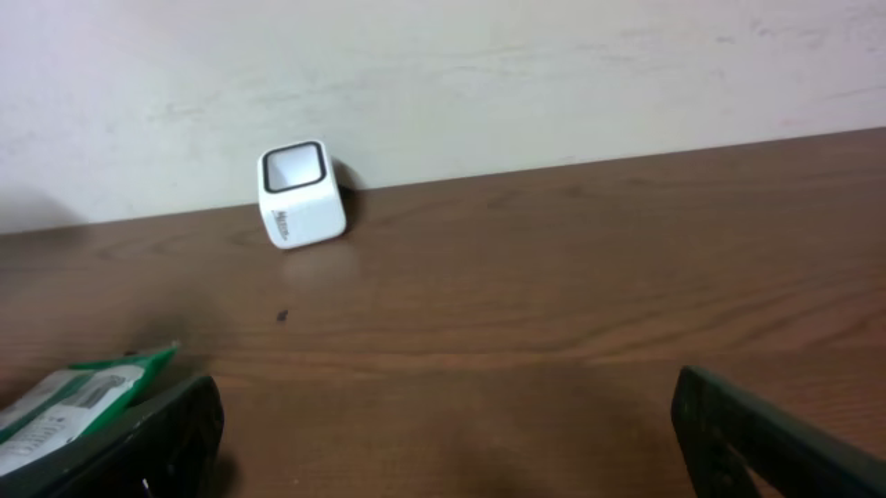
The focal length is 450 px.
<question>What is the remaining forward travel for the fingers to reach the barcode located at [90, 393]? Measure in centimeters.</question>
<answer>15.9 centimeters.</answer>
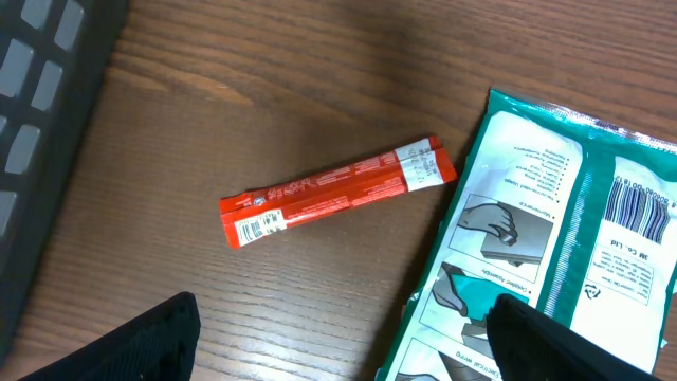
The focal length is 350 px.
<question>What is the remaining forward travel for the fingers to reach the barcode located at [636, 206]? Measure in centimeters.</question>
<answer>10.8 centimeters.</answer>
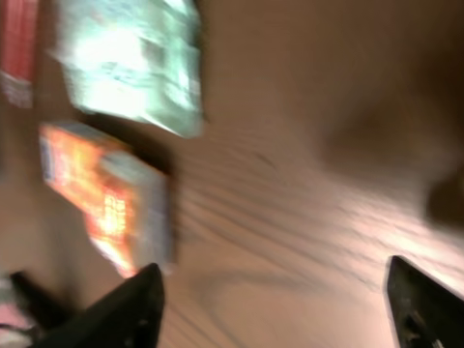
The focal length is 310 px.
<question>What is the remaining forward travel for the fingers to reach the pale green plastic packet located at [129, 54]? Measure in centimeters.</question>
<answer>8.8 centimeters.</answer>
